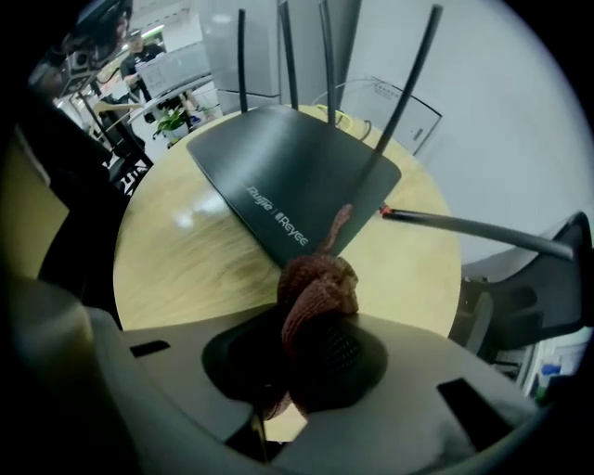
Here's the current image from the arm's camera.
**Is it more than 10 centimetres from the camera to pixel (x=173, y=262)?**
yes

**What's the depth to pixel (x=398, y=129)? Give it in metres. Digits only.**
0.379

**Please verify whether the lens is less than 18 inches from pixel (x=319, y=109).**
yes

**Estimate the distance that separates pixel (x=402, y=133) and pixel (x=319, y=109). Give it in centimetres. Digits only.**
34.8

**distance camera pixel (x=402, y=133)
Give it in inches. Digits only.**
14.9

